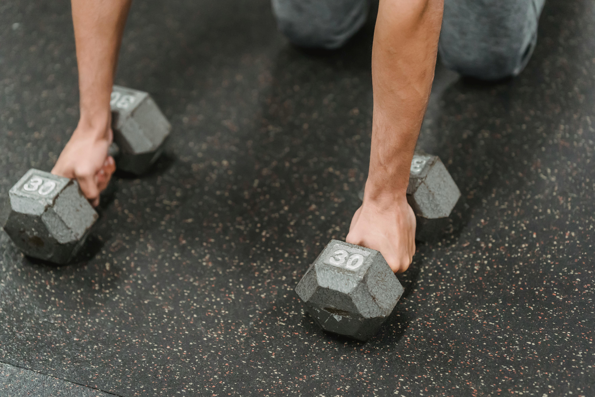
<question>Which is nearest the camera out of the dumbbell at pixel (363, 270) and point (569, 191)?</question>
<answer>The dumbbell at pixel (363, 270).</answer>
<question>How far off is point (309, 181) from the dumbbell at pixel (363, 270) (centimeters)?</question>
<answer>33.9 centimeters.</answer>
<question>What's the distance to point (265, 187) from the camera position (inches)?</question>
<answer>54.9 inches.</answer>
